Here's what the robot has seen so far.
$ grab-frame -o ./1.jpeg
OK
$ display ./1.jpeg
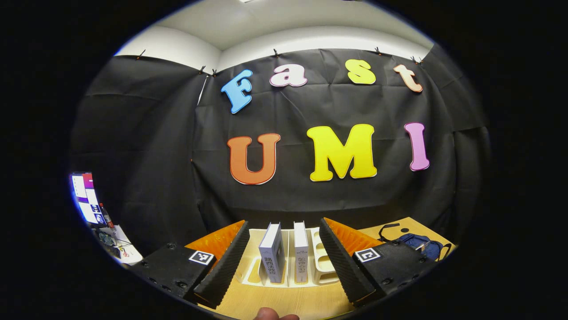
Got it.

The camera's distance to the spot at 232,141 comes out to 699 mm.
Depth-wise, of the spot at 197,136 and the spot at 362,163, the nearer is the spot at 362,163.
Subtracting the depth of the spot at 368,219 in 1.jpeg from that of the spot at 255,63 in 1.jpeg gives 119 mm.
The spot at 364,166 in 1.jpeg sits 569 mm from the camera.
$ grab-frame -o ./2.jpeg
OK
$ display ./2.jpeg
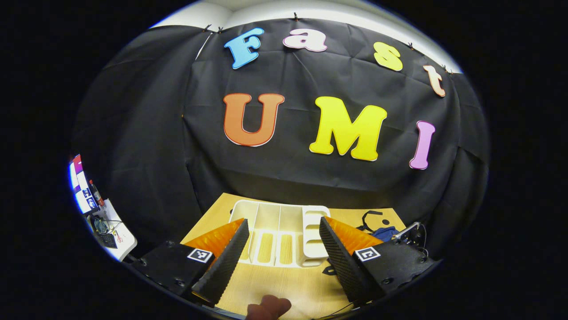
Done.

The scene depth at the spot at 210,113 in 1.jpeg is 720 mm.
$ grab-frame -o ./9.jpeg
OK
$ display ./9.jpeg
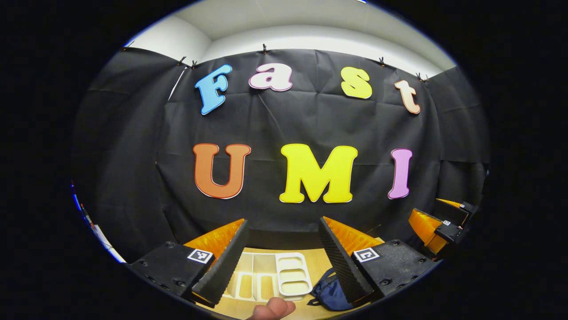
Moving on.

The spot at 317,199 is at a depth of 567 mm.
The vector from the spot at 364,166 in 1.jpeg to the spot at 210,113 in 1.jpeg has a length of 892 mm.
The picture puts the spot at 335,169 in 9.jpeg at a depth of 556 mm.
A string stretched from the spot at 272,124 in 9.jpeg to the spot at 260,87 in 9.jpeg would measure 220 mm.
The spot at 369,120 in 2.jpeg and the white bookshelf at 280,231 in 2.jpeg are 648 mm apart.
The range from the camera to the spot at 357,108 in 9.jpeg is 535 mm.
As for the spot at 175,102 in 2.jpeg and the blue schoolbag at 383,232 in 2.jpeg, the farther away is the spot at 175,102 in 2.jpeg.
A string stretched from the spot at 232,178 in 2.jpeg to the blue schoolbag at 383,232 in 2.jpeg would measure 797 mm.
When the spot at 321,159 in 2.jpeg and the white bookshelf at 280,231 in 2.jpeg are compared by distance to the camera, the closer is the white bookshelf at 280,231 in 2.jpeg.
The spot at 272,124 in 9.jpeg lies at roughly 558 mm from the camera.
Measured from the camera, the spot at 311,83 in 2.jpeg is 491 mm away.
